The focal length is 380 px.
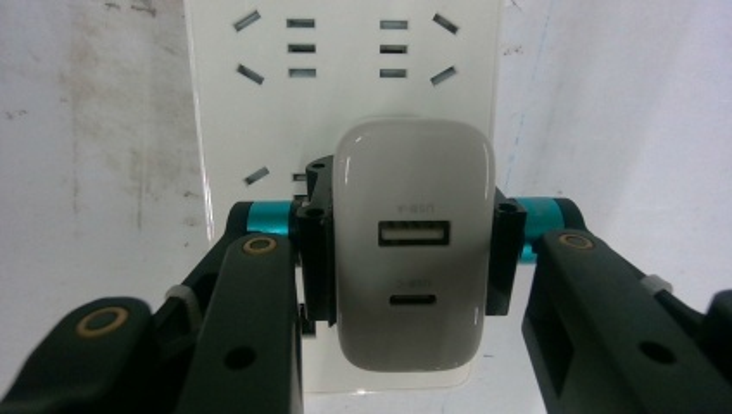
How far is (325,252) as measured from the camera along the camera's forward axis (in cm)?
8.6

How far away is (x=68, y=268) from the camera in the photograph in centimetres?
14.5

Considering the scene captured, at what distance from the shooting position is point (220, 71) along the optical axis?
0.103m

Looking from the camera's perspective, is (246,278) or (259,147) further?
(259,147)

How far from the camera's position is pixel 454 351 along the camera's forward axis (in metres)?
0.092

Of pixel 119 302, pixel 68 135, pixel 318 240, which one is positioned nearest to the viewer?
pixel 119 302

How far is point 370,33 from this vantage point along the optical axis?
0.102m

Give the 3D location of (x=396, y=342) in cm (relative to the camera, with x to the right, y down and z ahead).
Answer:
(0.7, 3.3, 9.1)

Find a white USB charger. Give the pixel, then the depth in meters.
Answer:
[415, 259], 0.086 meters

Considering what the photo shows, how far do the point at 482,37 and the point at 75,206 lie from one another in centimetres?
15.3

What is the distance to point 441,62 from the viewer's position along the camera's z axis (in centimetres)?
10.5

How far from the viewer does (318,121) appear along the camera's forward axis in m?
0.108

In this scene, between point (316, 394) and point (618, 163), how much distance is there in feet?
0.468

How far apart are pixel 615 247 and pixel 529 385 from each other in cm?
7.2

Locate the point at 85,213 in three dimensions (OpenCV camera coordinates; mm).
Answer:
(-105, 2, 140)

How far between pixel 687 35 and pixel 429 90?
107 mm

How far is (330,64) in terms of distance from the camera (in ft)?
0.341
